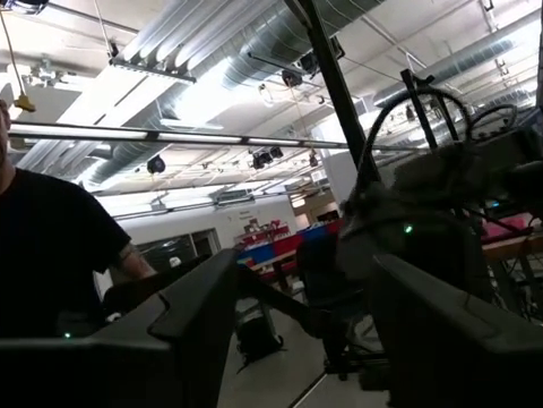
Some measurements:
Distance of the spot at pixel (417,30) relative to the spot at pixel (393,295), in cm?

458.0 centimeters

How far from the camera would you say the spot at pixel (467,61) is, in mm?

4571 millimeters

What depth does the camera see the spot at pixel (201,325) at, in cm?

7.2 centimeters

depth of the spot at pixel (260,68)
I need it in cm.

320.1 centimeters

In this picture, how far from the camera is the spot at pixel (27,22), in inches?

98.3 inches

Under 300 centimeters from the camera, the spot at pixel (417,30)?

no

